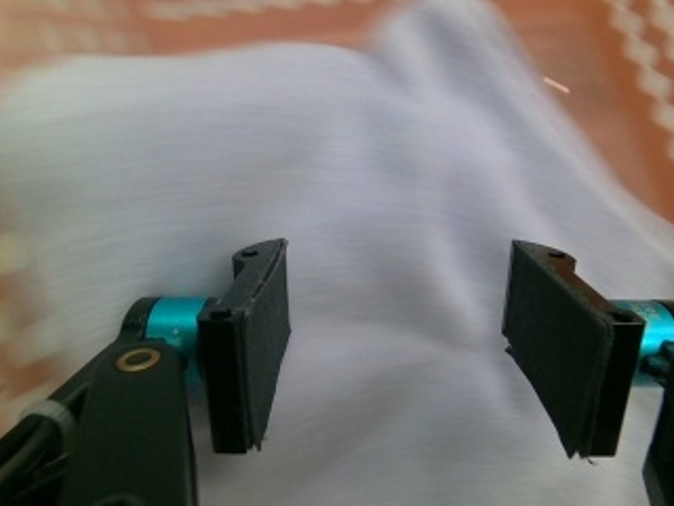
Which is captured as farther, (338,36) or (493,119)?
(338,36)

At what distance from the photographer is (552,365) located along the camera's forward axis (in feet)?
0.274

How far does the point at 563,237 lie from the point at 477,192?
3.8cm

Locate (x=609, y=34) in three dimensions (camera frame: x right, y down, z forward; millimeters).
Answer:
(121, -96, 196)

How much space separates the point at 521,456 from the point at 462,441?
0.019 m

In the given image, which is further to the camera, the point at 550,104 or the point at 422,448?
the point at 550,104

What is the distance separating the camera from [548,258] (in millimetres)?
93

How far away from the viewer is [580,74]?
0.199 metres

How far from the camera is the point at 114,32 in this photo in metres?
0.186

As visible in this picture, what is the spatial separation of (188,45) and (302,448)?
167 millimetres

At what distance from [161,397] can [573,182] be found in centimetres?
17.0

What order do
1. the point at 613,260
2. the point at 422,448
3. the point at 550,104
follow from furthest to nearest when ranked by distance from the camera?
the point at 550,104, the point at 613,260, the point at 422,448

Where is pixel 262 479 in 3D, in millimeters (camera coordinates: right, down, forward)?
(-23, 70, 141)

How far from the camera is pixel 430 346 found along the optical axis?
0.153 metres

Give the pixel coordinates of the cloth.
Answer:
(329, 159)

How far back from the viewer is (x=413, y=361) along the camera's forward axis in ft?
0.497

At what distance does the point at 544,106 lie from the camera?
188mm

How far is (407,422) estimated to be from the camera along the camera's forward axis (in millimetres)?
148
